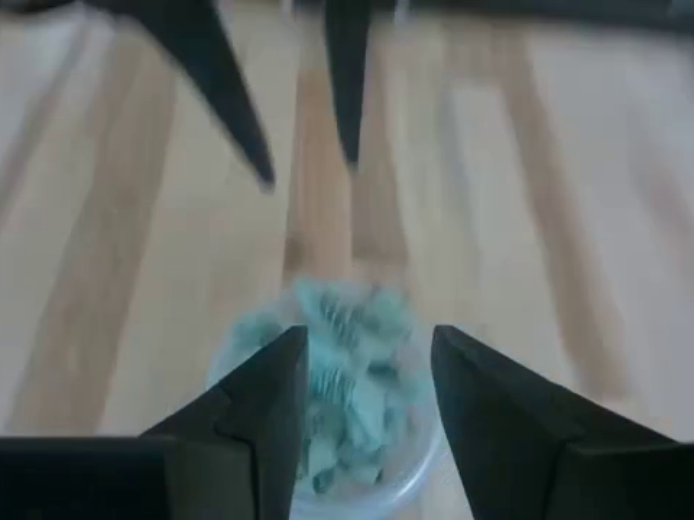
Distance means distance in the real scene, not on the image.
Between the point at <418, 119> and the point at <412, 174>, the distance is 6 centimetres.
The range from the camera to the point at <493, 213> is 34 centimetres.
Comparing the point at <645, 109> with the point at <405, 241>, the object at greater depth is the point at <645, 109>.
